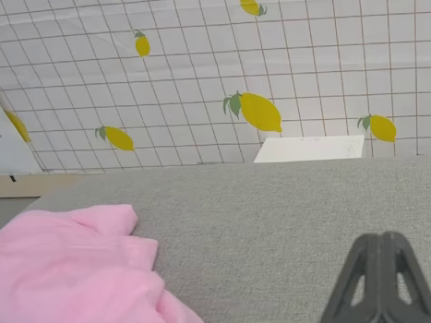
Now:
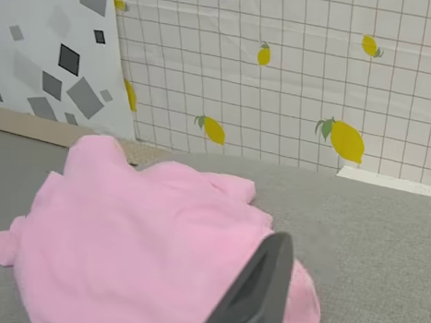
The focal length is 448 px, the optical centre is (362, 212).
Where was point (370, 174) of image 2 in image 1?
[294, 140]
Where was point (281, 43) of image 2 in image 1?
[156, 27]
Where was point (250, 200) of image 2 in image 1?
[131, 228]
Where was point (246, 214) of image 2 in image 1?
[118, 251]
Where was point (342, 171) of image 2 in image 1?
[265, 145]
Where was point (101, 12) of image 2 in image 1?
out of view
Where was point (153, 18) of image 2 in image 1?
[11, 37]
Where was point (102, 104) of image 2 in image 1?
out of view
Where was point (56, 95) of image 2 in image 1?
out of view
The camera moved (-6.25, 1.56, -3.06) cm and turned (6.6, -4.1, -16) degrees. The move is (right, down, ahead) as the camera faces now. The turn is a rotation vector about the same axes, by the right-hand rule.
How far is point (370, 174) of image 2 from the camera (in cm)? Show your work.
In image 1: (294, 140)
Lens distortion: small
Corrected for the turn = (294, 140) rotated by (-6.6, 4.1, 16) degrees = (342, 181)
Shift in x = 342 - 370 = -28 px
Pixels from centre = 342 - 362 = -20 px
Depth = (focal length * move right - pixels from centre * move ahead) / shift = (448 * (-6.25) - (-20) * (-3.06)) / (-28) = (-2800 - 61.2) / (-28) = -2861.2 / (-28) = 102.2 cm
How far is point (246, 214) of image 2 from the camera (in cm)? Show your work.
In image 1: (118, 251)
Lens distortion: small
Corrected for the turn = (118, 251) rotated by (-6.6, 4.1, 16) degrees = (148, 238)
Shift in x = 148 - 246 = -98 px
Pixels from centre = 148 - 362 = -214 px
Depth = (focal length * move right - pixels from centre * move ahead) / shift = (448 * (-6.25) - (-214) * (-3.06)) / (-98) = (-2800 - 654.84) / (-98) = -3454.84 / (-98) = 35.3 cm
